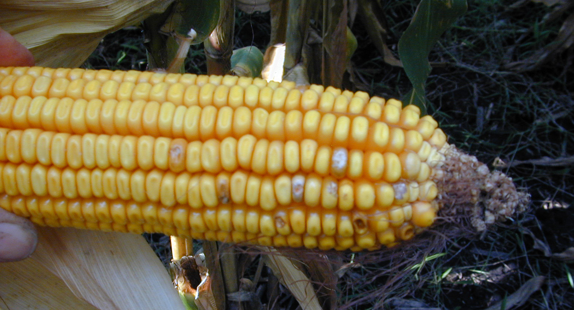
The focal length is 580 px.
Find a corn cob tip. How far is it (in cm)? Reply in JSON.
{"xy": [476, 191], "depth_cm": 15.7}
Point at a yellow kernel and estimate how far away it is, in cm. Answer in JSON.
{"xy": [260, 156], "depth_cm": 15.5}
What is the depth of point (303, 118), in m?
0.159
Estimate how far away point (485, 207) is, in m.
0.162
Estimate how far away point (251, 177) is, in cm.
15.8
